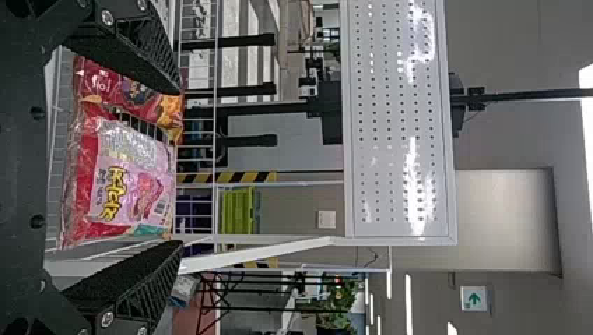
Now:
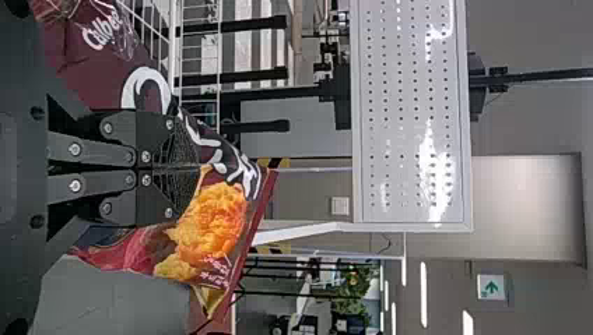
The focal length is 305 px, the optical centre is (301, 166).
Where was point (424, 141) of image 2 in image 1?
[411, 158]
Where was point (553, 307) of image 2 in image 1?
[532, 317]
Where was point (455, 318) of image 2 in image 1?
[439, 330]
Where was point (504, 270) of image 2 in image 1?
[487, 281]
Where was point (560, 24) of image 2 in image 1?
[529, 47]
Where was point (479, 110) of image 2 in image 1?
[458, 127]
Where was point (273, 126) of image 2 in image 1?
[261, 140]
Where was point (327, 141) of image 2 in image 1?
[315, 156]
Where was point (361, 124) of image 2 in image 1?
[352, 143]
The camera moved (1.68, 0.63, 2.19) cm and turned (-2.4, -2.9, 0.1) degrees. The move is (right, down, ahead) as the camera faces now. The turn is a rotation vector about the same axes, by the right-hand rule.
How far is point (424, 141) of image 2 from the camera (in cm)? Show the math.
Match in image 1: (411, 158)
Lens distortion: small
With the camera's turn undone = (411, 158) rotated by (2.4, 2.9, -0.1) degrees = (429, 145)
Parallax in x = 429 − 424 = 5 px, too small to triangulate
Depth by eye ≈ 50.2 cm
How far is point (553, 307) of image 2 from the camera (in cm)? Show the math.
Match in image 1: (532, 317)
Lens distortion: small
With the camera's turn undone = (532, 317) rotated by (2.4, 2.9, -0.1) degrees = (553, 307)
Parallax in x = 553 − 553 = 0 px, too small to triangulate
Depth by eye ≈ 219.1 cm
